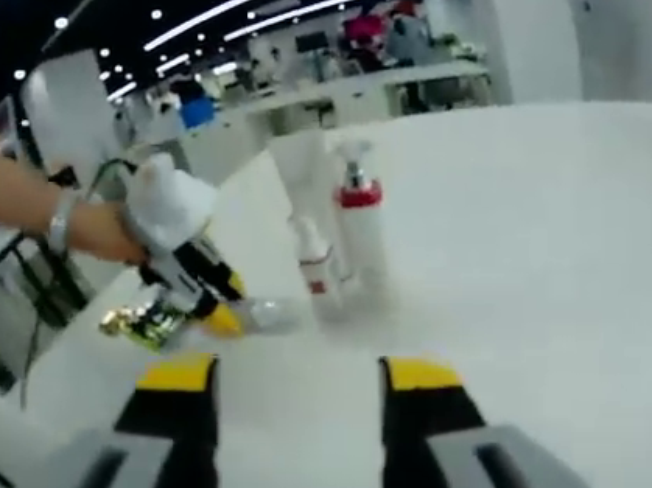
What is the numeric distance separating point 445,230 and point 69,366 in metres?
0.57

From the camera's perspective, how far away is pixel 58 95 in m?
2.86

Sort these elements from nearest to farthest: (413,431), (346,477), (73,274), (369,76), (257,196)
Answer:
(413,431)
(346,477)
(257,196)
(73,274)
(369,76)

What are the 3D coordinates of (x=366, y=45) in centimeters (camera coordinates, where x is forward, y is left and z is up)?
(387.6, -61.2, 271.5)

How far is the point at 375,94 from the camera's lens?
6.996 feet

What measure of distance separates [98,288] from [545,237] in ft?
7.26

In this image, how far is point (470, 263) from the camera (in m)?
0.35

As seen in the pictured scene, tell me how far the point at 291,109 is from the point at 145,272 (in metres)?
3.35

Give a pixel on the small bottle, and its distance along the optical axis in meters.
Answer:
(266, 310), 0.348 meters

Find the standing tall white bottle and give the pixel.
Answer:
[361, 238]

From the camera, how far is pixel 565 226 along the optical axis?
348 millimetres

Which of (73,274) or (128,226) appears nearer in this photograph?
(128,226)

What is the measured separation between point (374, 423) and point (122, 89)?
580.9cm

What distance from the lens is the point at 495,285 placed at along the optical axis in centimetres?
31.2

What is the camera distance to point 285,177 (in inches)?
11.57

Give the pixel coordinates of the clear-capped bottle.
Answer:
(315, 264)

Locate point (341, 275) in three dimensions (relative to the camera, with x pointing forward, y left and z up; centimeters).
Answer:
(31.5, -1.5, -3.1)

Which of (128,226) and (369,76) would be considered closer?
(128,226)

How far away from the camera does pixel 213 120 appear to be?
112.24 inches

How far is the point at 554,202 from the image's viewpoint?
0.40 metres
